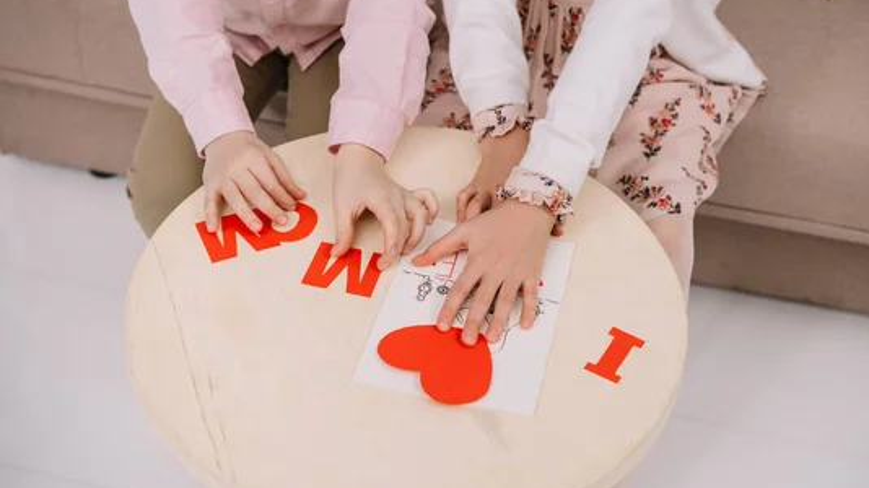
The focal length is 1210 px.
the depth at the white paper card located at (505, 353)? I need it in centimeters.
about 102.2 centimetres
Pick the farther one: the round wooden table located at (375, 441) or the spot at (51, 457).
the spot at (51, 457)
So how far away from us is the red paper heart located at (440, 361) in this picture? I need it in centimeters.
about 100.9 centimetres
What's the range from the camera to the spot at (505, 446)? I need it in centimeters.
about 95.7 centimetres
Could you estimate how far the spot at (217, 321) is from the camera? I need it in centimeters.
about 103.2 centimetres
